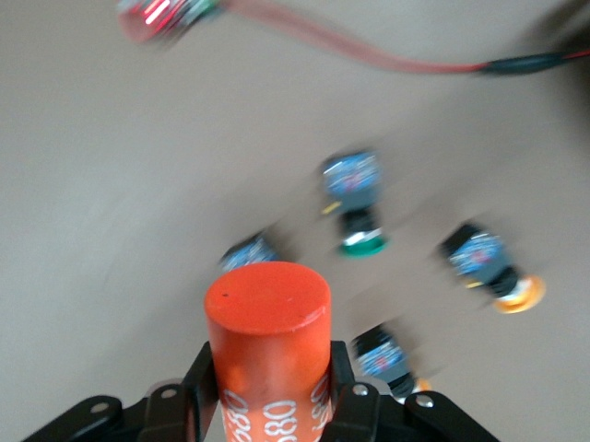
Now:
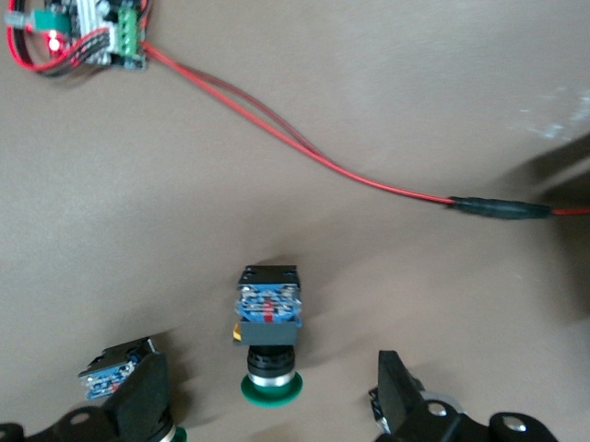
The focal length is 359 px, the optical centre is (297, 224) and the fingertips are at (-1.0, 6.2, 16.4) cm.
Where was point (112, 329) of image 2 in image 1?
[232, 228]
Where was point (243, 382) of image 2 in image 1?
[340, 248]
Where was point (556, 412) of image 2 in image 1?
out of view
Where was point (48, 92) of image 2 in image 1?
[151, 56]
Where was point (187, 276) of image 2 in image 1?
[282, 176]
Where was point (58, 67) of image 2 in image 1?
[155, 36]
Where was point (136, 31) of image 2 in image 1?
out of view
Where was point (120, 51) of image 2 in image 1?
[198, 11]
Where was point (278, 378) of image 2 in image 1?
[366, 234]
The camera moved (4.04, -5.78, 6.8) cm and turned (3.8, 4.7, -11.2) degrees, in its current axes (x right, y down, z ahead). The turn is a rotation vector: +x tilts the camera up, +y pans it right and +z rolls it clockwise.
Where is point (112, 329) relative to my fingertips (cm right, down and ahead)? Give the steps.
Match in image 1: (232, 228)
Lens distortion: small
Without the rotation = (232, 228) rotated by (-3.8, -4.7, 11.2) degrees = (199, 236)
Parallax in y = 236 − 329 = -93 px
Pixels from centre = 236 − 224 = 12 px
Depth = (focal length × move down − pixels from centre × move ahead) ÷ parallax = (359 × (-5.78) − 12 × 6.8) ÷ (-93) = (-2075.02 − 81.6) ÷ (-93) = -2156.62 ÷ (-93) = 23.2 cm
Right of the camera ≈ -12.2 cm
Down from the camera ≈ 6.8 cm
From the fingertips = (right, down, depth) − fingertips = (-12.2, 6.8, 23.2) − (-1.0, 6.2, 16.4) = (-11.2, 0.6, 6.8) cm
Between the fingers? no
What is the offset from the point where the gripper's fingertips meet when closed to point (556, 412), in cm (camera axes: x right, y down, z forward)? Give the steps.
Match in image 1: out of view, so can't triangulate
Depth ≈ 25.2 cm
Right of the camera ≈ 18.4 cm
Down from the camera ≈ 13.4 cm
From the fingertips = (right, down, depth) − fingertips = (18.4, 13.4, 25.2) − (-1.0, 6.2, 16.4) = (19.4, 7.2, 8.8) cm
Between the fingers? no
